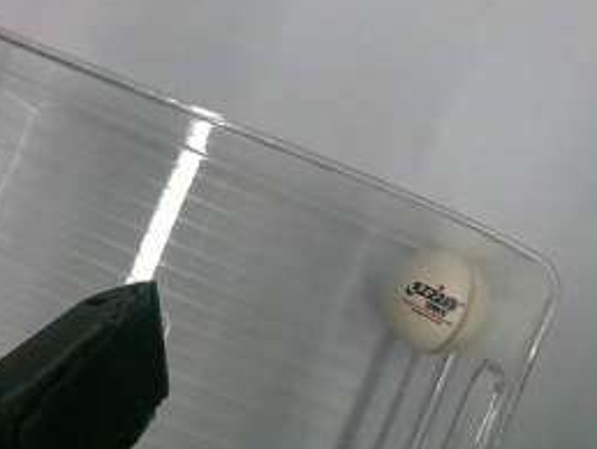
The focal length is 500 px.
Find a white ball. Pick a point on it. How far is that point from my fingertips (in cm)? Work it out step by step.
Where the fingertips would meet: at (408, 299), depth ≈ 11.4 cm
White ball: at (438, 292), depth ≈ 17.9 cm
Ahead = object depth - fingertip depth = 17.9 - 11.4 = 6.5 cm
Right of the fingertips ≈ 1.6 cm
Down from the fingertips ≈ 0.2 cm
Total distance = sqrt(ahead^2 + right^2 + down^2) = sqrt(6.5^2 + 1.6^2 + 0.2^2) = 6.7 cm
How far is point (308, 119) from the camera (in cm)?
22.4
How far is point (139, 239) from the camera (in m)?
0.221
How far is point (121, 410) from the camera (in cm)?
7.4
